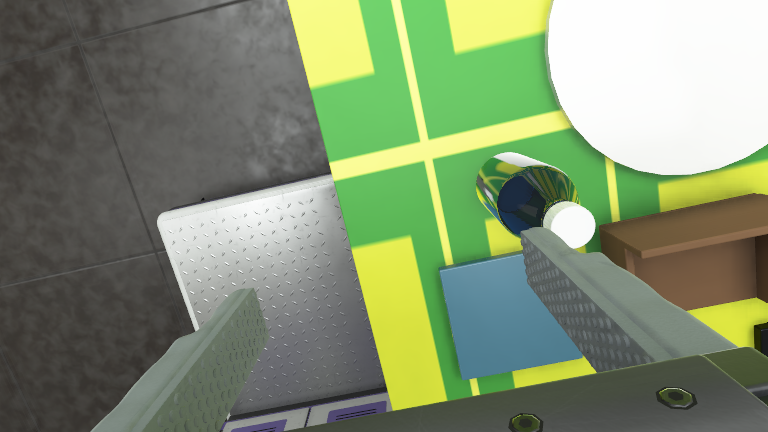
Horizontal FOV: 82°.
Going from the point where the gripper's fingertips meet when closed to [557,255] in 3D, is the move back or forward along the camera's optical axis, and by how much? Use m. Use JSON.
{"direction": "back", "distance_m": 0.039}

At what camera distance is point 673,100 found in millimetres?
428

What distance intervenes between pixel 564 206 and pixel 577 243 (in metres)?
0.027

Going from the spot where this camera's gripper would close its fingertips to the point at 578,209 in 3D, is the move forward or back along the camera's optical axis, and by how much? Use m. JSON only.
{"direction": "forward", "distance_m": 0.108}

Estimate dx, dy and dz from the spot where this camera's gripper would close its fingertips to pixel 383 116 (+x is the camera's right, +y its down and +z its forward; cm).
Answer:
(-0.3, -13.2, 27.2)

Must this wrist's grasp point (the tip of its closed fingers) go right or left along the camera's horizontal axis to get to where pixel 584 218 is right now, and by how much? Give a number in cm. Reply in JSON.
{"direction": "right", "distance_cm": 13.0}

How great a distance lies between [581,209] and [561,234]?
2.1cm

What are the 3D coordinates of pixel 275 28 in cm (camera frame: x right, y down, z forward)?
(-28.4, -49.2, 115.9)

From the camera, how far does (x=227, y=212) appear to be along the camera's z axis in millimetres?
1084

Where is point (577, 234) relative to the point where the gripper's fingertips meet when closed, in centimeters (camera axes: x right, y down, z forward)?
(12.7, -1.7, 11.2)

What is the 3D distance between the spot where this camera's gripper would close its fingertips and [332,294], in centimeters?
97.2

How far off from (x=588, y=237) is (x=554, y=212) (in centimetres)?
2.8

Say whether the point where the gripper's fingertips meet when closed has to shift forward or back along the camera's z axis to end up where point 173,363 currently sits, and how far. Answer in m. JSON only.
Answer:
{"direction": "back", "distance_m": 0.054}

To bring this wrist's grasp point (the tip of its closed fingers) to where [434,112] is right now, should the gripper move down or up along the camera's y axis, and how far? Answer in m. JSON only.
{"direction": "up", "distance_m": 0.135}

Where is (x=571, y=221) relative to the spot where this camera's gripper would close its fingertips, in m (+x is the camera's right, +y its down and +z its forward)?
(0.122, -0.025, 0.110)

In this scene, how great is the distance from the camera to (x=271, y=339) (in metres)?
1.164

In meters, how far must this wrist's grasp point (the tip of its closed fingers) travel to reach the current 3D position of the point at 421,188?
0.297

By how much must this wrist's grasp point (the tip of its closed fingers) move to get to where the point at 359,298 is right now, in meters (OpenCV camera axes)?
(-0.065, 0.182, 0.948)

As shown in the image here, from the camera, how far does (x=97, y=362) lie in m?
1.408

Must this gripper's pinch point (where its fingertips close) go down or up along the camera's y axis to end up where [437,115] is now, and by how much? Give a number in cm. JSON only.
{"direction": "up", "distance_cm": 13.2}
